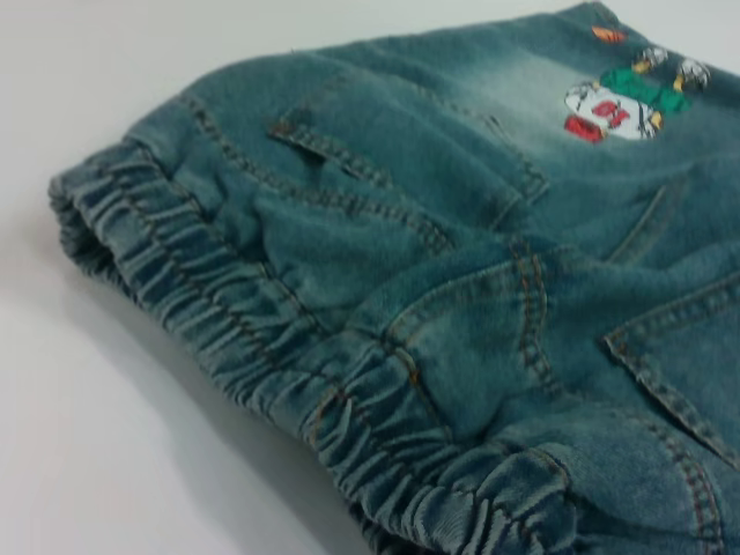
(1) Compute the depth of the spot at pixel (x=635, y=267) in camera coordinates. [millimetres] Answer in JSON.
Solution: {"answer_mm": 311}
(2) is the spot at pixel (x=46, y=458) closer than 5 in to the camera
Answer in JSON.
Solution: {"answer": false}
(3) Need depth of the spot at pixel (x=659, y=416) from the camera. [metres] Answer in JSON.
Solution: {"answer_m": 0.266}
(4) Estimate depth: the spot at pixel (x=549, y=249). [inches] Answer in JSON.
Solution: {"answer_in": 11.2}
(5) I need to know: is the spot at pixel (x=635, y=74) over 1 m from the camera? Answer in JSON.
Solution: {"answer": false}
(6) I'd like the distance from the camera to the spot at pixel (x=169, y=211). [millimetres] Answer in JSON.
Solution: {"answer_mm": 247}
